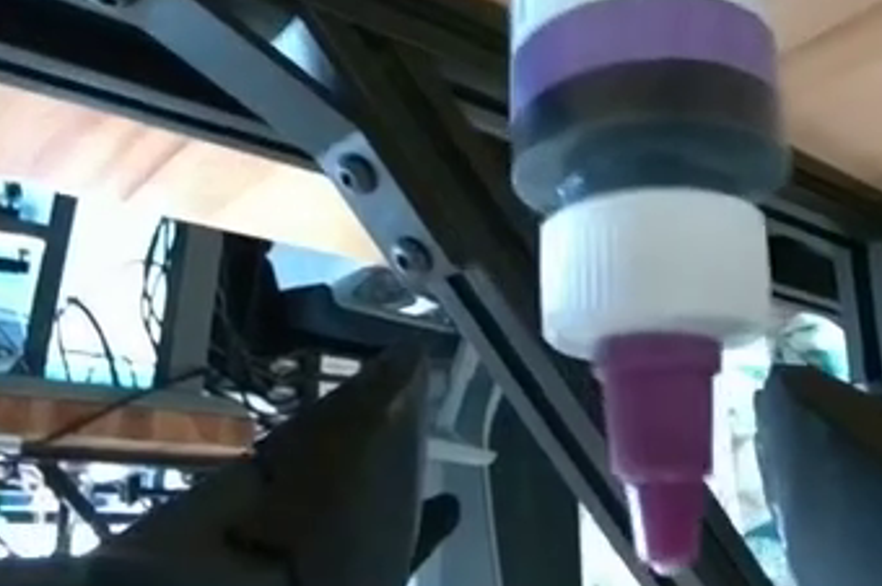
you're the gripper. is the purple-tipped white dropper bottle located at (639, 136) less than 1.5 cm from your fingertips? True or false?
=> false
